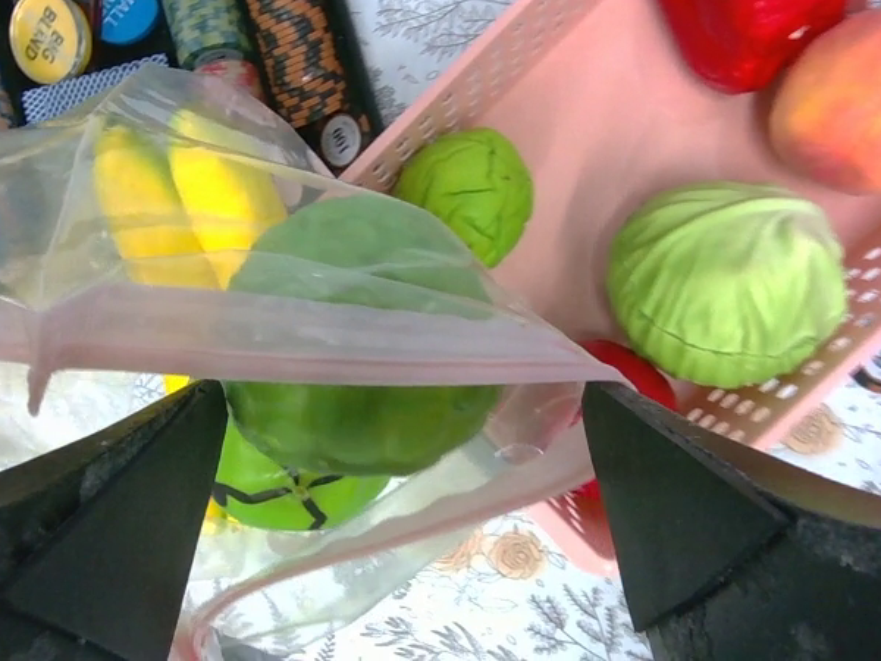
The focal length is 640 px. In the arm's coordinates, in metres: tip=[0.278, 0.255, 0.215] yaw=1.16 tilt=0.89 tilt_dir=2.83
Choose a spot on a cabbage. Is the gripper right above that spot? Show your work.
Cabbage: at (727, 290)
Spot straight below the gripper: (403, 393)
Offset right in the image ≈ 0.117 m
Offset up in the image ≈ 0.029 m
Image right, in the arm's axes = (cos(yaw), sin(yaw)) = (cos(1.16), sin(1.16)) = (0.399, 0.917)
Image up, in the arm's axes = (-sin(yaw), cos(yaw)) = (-0.917, 0.399)
Move = offset right × image right + offset up × image up = 0.117 × (0.399, 0.917) + 0.029 × (-0.917, 0.399) = (0.020, 0.119) m
Goal = tip + move = (0.278, 0.255) + (0.020, 0.119) = (0.298, 0.374) m
Length of the move = √(0.020² + 0.119²) = 0.121 m
Lined up (within 0.02 m)? 0.121 ≥ 0.02, so no
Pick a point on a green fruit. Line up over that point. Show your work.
Green fruit: at (463, 179)
Spot straight below the gripper: (403, 393)
Offset right in the image ≈ 0.010 m
Offset up in the image ≈ 0.082 m
Image right, in the arm's axes = (cos(yaw), sin(yaw)) = (cos(1.16), sin(1.16)) = (0.399, 0.917)
Image up, in the arm's axes = (-sin(yaw), cos(yaw)) = (-0.917, 0.399)
Move = offset right × image right + offset up × image up = 0.010 × (0.399, 0.917) + 0.082 × (-0.917, 0.399) = (-0.071, 0.042) m
Goal = tip + move = (0.278, 0.255) + (-0.071, 0.042) = (0.207, 0.297) m
Length of the move = √((-0.071)² + 0.042²) = 0.082 m
Already lined up (within 0.02 m)? 0.082 ≥ 0.02, so no
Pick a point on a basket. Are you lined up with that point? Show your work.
Basket: at (571, 77)
Spot straight below the gripper: (403, 393)
Offset right in the image ≈ 0.068 m
Offset up in the image ≈ 0.152 m
Image right, in the arm's axes = (cos(yaw), sin(yaw)) = (cos(1.16), sin(1.16)) = (0.399, 0.917)
Image up, in the arm's axes = (-sin(yaw), cos(yaw)) = (-0.917, 0.399)
Move = offset right × image right + offset up × image up = 0.068 × (0.399, 0.917) + 0.152 × (-0.917, 0.399) = (-0.112, 0.123) m
Goal = tip + move = (0.278, 0.255) + (-0.112, 0.123) = (0.166, 0.378) m
Length of the move = √((-0.112)² + 0.123²) = 0.166 m
Lined up (within 0.02 m)? 0.166 ≥ 0.02, so no
